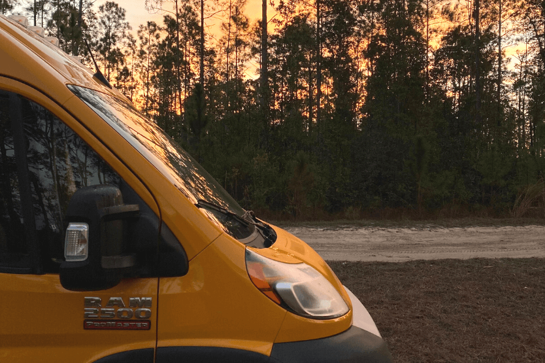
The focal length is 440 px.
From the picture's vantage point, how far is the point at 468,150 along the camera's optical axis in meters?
17.9

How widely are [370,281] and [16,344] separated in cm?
535

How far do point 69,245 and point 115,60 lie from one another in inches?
1599

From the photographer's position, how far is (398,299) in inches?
215

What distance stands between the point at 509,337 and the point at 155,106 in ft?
137

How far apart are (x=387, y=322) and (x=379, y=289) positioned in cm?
130

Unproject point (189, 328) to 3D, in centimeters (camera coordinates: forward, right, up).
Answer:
(151, -29, -50)

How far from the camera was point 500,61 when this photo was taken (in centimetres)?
3644

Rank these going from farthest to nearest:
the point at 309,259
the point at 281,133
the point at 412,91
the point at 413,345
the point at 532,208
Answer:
the point at 412,91 → the point at 281,133 → the point at 532,208 → the point at 413,345 → the point at 309,259

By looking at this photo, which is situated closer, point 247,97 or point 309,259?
point 309,259

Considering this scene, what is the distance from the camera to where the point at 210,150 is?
658 inches

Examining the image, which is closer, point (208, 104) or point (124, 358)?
point (124, 358)

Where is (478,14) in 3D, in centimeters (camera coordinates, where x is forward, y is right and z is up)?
(2511, 1170, 949)

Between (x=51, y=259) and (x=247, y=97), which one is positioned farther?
(x=247, y=97)

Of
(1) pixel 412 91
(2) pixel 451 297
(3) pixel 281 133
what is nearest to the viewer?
(2) pixel 451 297

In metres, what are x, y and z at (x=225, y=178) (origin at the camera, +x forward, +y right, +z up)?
(16.09, -1.72, 0.10)

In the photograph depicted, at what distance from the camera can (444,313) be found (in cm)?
490

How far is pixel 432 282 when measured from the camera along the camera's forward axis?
617 centimetres

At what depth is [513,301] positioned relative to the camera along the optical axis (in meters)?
5.30

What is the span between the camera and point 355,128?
20016 millimetres

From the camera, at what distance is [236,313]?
1539mm

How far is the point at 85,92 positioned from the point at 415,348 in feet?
11.5

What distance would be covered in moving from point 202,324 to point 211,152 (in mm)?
15338
